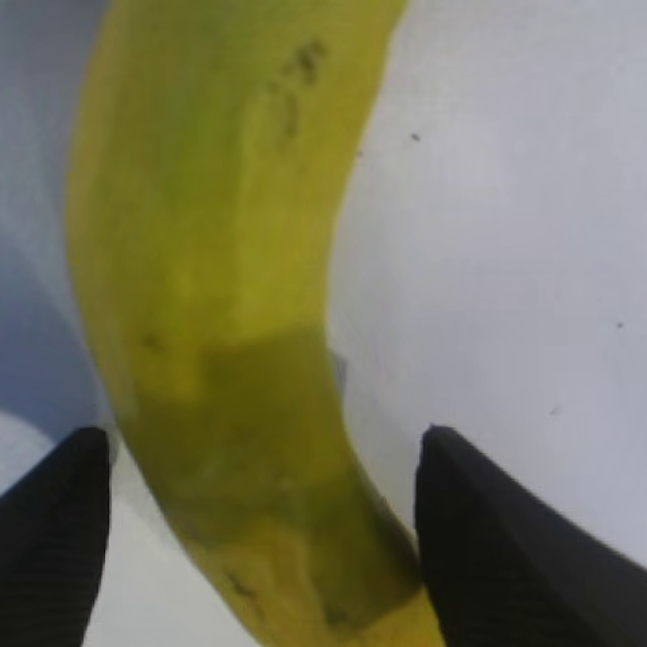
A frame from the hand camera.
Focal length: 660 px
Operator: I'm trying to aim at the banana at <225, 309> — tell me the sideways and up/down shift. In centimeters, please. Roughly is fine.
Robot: left: 1 and up: 4
